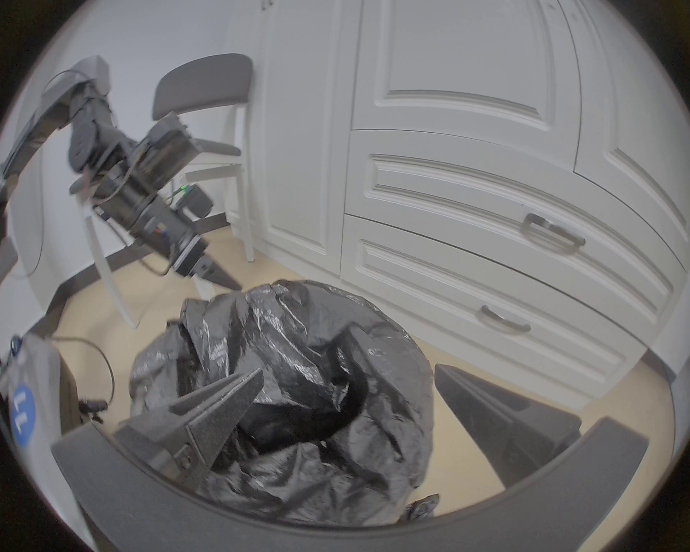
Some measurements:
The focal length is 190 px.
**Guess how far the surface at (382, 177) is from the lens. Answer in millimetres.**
330 millimetres, roughly.

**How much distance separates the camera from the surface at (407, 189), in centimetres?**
Depth: 31.3 centimetres.

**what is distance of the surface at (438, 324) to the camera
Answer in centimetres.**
Maybe 38.7 centimetres.

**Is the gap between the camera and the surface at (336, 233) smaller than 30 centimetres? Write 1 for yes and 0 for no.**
0

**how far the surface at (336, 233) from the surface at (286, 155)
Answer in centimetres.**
Estimated: 27.1 centimetres.

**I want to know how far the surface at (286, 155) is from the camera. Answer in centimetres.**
Maybe 45.3 centimetres.

